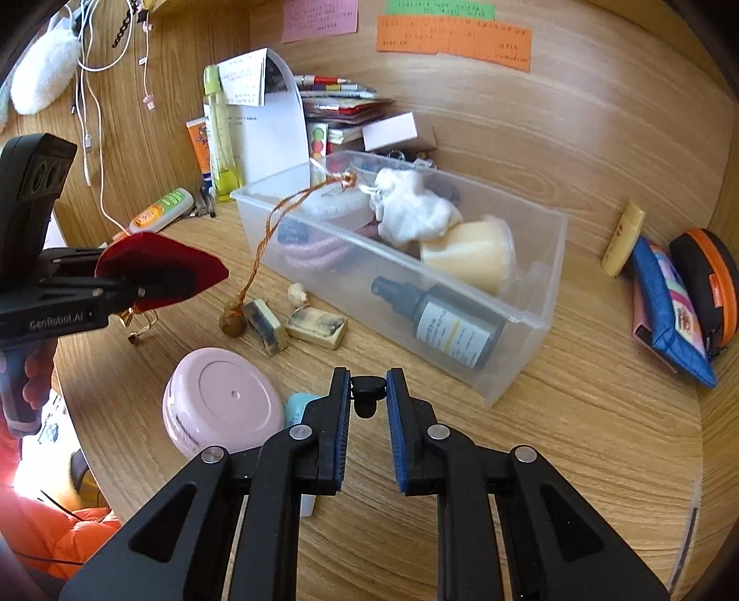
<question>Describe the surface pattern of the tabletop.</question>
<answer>It has a light brown wood grain pattern.</answer>
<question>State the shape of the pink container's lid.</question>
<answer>Round</answer>
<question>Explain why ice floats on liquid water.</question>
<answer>Ice is less dense than liquid water because its molecules are spaced farther apart when frozen.</answer>
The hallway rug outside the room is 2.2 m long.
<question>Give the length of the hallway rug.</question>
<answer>2.2 m</answer>
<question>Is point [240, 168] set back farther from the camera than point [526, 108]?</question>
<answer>yes</answer>
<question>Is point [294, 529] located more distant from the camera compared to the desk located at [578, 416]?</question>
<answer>no</answer>
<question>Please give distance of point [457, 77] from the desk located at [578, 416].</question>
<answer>38.7 cm</answer>
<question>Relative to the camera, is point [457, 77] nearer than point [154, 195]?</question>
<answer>yes</answer>
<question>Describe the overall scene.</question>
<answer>A cluttered wooden work surface holds a clear plastic bin with a spray bottle and other items inside, surrounded by toiletries, pouches and small objects. Black gripper jaws reach in from the bottom, and another handheld gripper on the left holds something dark red. Colorful paper notes are stuck to the wooden wall behind.</answer>
